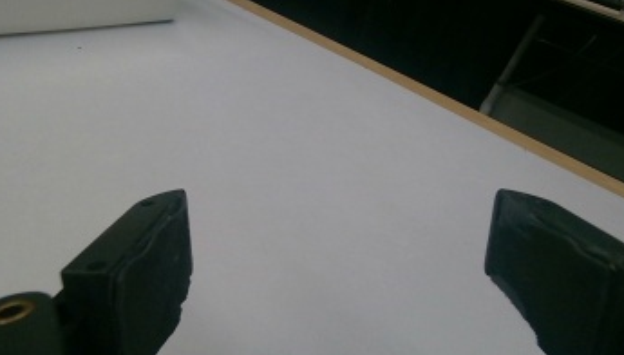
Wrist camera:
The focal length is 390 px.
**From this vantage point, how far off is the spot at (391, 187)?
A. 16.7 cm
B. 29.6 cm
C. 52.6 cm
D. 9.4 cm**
B.

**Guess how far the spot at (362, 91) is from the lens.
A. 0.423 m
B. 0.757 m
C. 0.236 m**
A.

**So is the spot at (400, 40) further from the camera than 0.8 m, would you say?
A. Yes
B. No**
A.

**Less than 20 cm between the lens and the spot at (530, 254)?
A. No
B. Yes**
B.

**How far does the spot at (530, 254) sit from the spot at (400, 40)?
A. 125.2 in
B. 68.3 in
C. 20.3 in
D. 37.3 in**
B.

